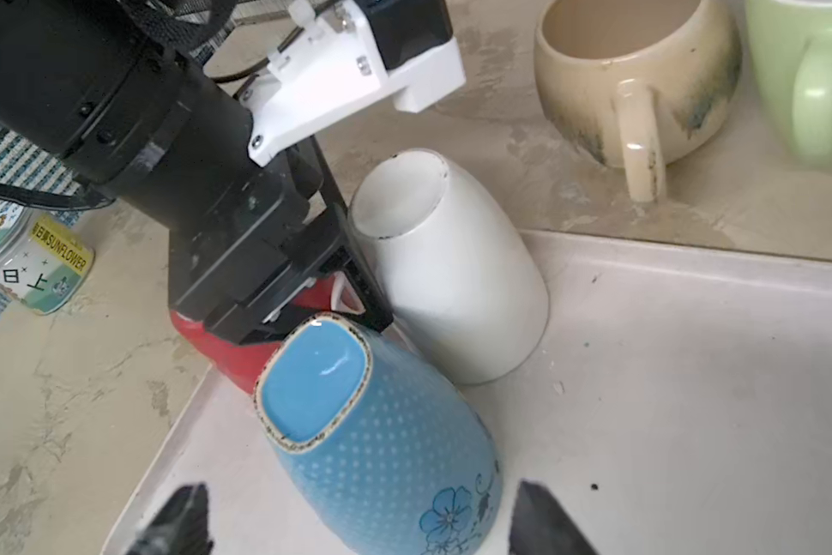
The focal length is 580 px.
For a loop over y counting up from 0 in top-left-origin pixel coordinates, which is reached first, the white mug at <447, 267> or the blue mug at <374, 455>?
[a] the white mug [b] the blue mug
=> [a]
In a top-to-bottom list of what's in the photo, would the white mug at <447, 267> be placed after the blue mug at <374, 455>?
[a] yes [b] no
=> [b]
